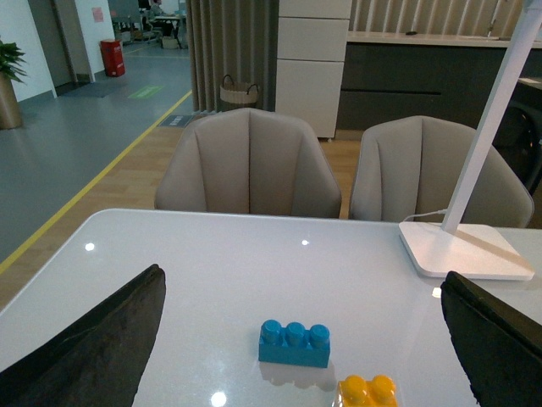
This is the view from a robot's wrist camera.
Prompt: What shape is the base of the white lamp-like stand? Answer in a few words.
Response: Flat rounded square

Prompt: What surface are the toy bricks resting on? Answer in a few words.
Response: A glossy white table

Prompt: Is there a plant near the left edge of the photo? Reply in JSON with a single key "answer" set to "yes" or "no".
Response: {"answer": "yes"}

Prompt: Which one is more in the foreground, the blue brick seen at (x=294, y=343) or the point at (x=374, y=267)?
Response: the blue brick seen at (x=294, y=343)

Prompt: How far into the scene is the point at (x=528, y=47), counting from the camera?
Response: 532 millimeters

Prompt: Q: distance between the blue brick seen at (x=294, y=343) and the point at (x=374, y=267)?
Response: 290 millimeters

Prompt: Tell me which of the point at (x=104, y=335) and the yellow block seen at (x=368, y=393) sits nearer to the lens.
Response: the point at (x=104, y=335)

